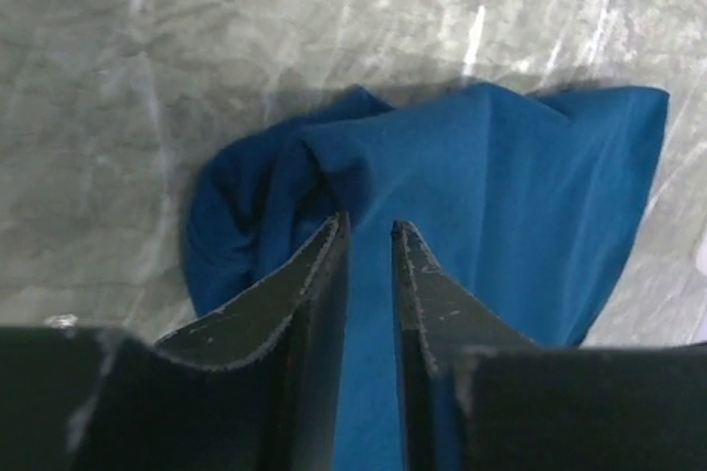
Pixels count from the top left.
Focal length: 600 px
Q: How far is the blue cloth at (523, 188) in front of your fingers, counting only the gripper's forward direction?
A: roughly 0.074 m
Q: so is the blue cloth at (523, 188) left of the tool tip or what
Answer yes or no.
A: no
